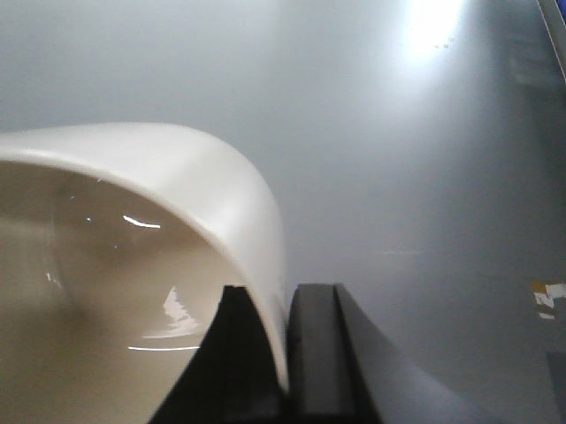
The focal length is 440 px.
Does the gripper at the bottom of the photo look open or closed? Closed, or nearly closed
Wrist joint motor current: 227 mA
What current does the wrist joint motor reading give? 227 mA
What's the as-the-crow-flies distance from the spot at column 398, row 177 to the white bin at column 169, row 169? I get 41 inches.
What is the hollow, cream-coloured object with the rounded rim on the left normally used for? Holding food or drink
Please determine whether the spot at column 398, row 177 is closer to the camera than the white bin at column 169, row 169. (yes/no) no
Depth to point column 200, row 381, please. Close to 3 inches.
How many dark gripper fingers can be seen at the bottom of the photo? There are two dark gripper fingers.
